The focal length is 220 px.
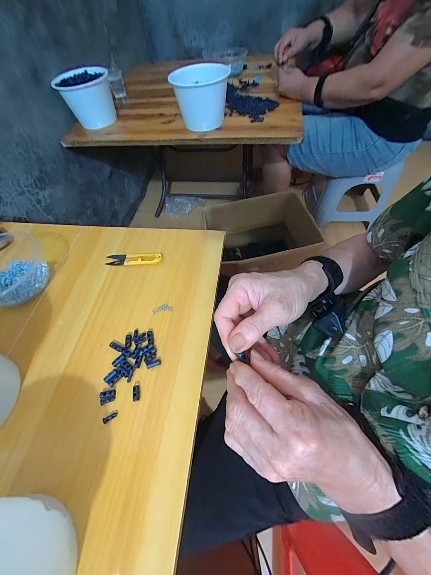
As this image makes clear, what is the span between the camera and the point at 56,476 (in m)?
0.248

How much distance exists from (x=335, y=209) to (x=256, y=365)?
99.5 centimetres

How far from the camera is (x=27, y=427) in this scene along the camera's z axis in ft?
0.923

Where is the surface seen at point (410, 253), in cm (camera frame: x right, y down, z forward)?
(19.2, -3.3, 21.7)

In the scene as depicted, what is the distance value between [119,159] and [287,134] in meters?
0.889

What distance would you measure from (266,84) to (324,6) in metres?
0.793

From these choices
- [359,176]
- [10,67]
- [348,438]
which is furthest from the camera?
[359,176]

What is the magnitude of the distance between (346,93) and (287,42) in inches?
10.14

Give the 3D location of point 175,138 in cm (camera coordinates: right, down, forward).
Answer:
(-11.8, -44.5, 65.7)

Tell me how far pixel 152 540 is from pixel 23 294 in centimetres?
37.9

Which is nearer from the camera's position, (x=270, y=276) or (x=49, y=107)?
(x=270, y=276)

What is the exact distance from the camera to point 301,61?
76.7 centimetres

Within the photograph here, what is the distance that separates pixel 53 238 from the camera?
45.4 centimetres

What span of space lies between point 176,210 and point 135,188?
261 millimetres

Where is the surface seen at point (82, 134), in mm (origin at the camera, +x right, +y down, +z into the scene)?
(-472, -542, 779)

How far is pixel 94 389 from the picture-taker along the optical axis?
0.292m

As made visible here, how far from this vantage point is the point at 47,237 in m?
0.456

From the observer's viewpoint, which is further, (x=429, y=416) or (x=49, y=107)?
(x=49, y=107)

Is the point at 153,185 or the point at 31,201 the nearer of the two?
the point at 31,201

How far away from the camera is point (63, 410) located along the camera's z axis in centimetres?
28.5

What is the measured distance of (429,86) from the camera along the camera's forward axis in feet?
1.915

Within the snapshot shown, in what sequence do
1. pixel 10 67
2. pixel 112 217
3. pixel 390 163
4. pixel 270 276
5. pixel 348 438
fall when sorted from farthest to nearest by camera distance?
pixel 112 217 → pixel 390 163 → pixel 10 67 → pixel 270 276 → pixel 348 438

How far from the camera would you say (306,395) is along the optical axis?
0.572ft
